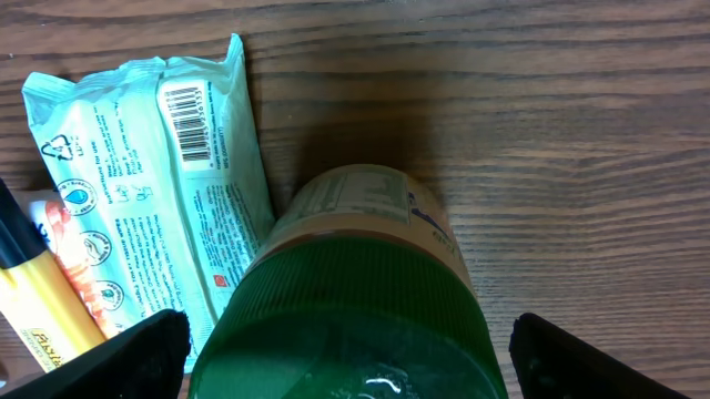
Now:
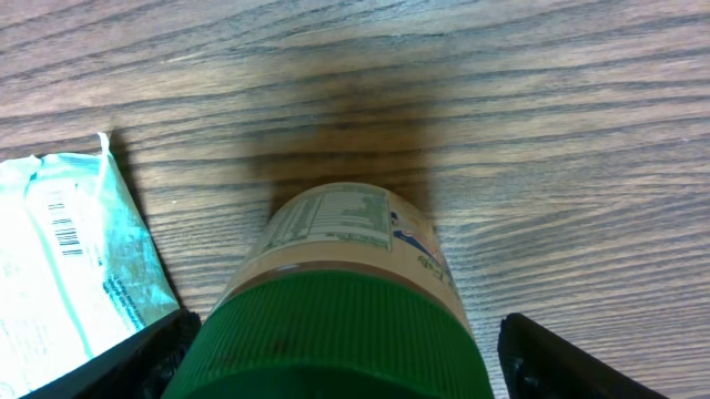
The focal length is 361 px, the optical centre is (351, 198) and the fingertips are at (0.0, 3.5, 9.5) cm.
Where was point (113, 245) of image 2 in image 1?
[237, 149]
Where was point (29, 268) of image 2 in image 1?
[151, 170]
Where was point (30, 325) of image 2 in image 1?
[145, 226]
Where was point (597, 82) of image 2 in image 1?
out of view
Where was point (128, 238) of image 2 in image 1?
[246, 148]
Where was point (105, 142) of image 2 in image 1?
[237, 44]
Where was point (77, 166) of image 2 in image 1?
[205, 68]
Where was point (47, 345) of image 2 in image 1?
[159, 249]
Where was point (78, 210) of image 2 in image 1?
[210, 108]
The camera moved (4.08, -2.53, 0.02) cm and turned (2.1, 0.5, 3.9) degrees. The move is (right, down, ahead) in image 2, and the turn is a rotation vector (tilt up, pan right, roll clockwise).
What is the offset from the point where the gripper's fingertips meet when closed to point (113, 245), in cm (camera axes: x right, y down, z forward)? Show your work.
In image 1: (237, 149)
Lens distortion: small
With the camera's turn undone = (237, 149) rotated by (-2.1, -0.5, -3.9) degrees = (231, 170)
Disparity in x = 231 - 113 = 118 px
Pixels from centre = 231 - 351 = -120 px
Depth = (focal length * move right - pixels from centre * move ahead) / disparity = (361 * 4.08 - (-120) * 0.02) / 118 = (1472.88 - (-2.4)) / 118 = 1475.28 / 118 = 12.5 cm
Right of the camera = (x - centre x) * depth / focal length = (113 - 351) * 12.5 / 361 = -8.2 cm
Down from the camera = (y - centre y) * depth / focal length = (245 - 198) * 12.5 / 361 = 1.6 cm
From the fingertips = (right, down, depth) - fingertips = (-8.2, 1.6, 12.5) - (0.0, 3.5, 9.5) = (-8.2, -1.9, 3.0) cm
Between the fingers? no
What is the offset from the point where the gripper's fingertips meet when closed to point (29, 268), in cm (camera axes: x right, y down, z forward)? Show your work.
In image 1: (151, 170)
Lens distortion: small
With the camera's turn undone = (151, 170) rotated by (-2.1, -0.5, -3.9) degrees = (146, 197)
Disparity in x = 146 - 29 = 117 px
Pixels from centre = 146 - 351 = -205 px
Depth = (focal length * move right - pixels from centre * move ahead) / disparity = (361 * 4.08 - (-205) * 0.02) / 117 = (1472.88 - (-4.1)) / 117 = 1476.98 / 117 = 12.6 cm
Right of the camera ≈ -11.4 cm
Down from the camera ≈ 2.5 cm
From the fingertips = (right, down, depth) - fingertips = (-11.4, 2.5, 12.6) - (0.0, 3.5, 9.5) = (-11.4, -1.0, 3.1) cm
Between the fingers? no
